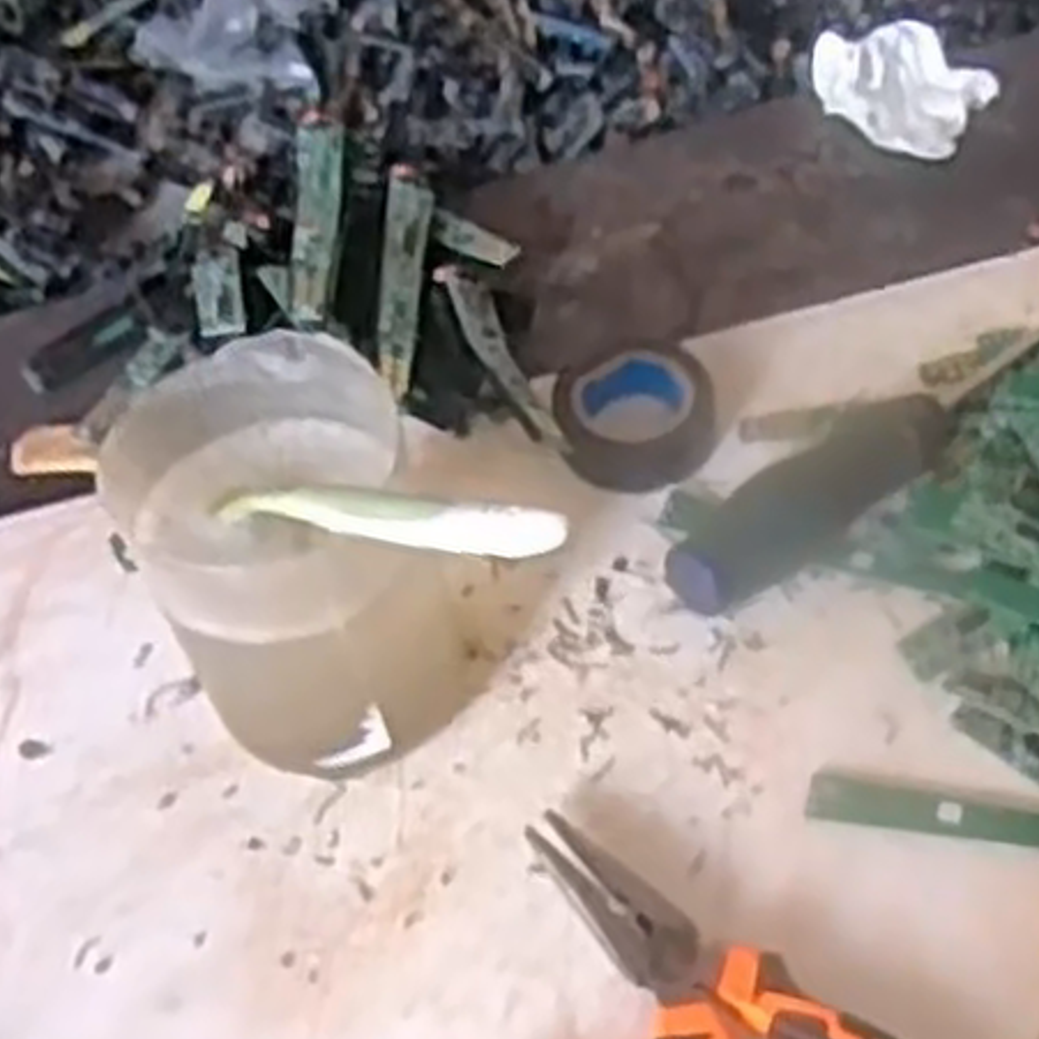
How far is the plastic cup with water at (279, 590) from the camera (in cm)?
44.5
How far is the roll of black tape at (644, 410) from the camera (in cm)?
52.8
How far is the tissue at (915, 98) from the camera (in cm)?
64.1
